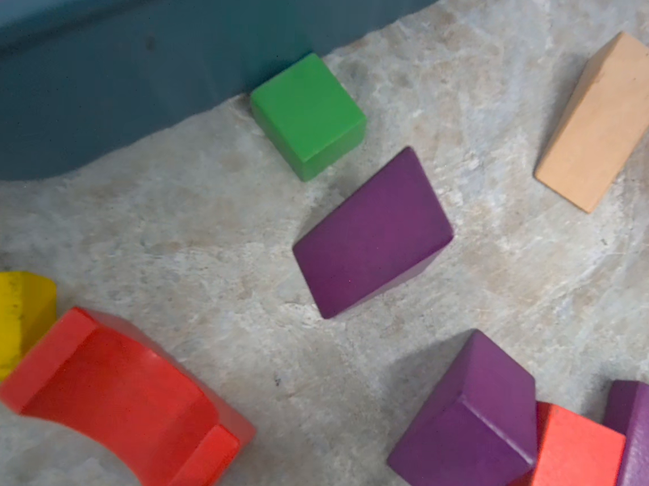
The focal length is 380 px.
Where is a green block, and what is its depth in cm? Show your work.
Pixel: (308, 115)
Endpoints: (272, 142), (344, 88)
Size in pixels = √((344 − 272)² + (142 − 88)²) = 90 px
Physical size ≈ 3.1 cm
Distance = focal length × physical size / size in pixels = 380 × 3.1 / 90 = 13.1 cm
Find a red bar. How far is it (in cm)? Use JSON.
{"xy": [572, 471], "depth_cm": 12.7}
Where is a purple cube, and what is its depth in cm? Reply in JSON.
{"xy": [466, 423], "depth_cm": 11.3}
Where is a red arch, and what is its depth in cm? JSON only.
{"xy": [124, 416], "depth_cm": 11.1}
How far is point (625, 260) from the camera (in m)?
0.159
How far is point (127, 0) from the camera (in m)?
0.081
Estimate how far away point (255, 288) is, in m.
0.136
